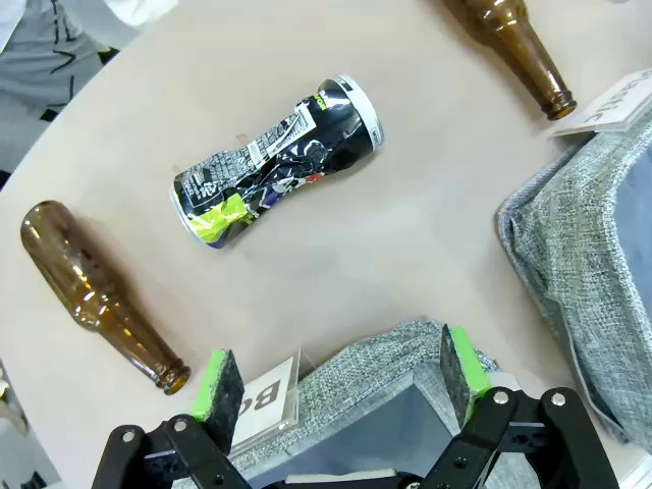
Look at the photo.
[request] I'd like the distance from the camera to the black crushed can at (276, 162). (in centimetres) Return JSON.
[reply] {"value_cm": 21.3}
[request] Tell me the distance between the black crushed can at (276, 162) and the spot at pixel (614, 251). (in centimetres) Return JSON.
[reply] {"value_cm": 18.2}
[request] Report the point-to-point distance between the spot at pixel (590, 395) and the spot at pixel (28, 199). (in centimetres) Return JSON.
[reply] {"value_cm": 51.2}
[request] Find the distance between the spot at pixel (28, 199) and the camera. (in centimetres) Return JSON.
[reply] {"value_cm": 29.8}
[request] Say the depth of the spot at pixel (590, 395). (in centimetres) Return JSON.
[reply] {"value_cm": 16.9}
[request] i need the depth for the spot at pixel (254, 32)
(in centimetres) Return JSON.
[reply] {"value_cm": 27.4}
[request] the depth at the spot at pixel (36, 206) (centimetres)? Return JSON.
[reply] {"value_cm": 23.8}
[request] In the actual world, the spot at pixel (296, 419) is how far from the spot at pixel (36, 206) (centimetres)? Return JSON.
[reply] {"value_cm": 26.5}
